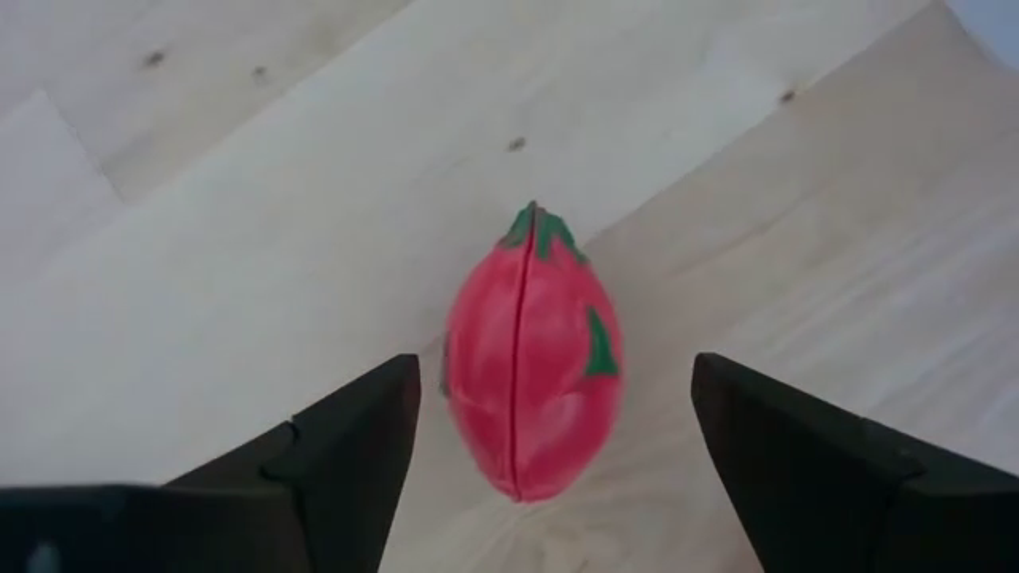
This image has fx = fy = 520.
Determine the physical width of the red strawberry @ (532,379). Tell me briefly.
Just about 4.4 cm.
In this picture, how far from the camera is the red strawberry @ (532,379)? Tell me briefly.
Estimated at 11.5 cm.
